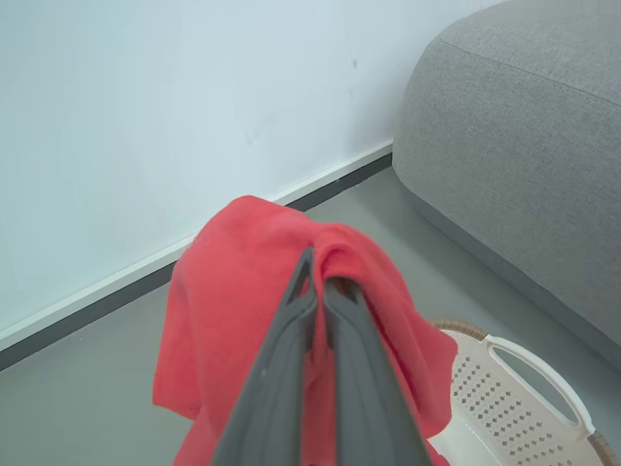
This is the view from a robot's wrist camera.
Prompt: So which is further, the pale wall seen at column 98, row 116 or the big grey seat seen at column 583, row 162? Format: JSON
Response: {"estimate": "pale wall"}

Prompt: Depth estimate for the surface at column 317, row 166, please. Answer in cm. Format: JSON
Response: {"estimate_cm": 62.0}

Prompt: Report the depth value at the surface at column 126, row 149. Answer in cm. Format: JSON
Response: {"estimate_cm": 40.8}

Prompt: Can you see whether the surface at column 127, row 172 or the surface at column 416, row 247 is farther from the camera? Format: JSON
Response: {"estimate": "surface at column 416, row 247"}

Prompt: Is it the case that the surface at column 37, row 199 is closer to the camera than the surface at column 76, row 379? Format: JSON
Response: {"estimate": true}

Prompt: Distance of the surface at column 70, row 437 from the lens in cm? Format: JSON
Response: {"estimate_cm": 39.1}

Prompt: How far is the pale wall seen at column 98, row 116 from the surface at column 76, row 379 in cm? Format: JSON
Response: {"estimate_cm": 37.2}

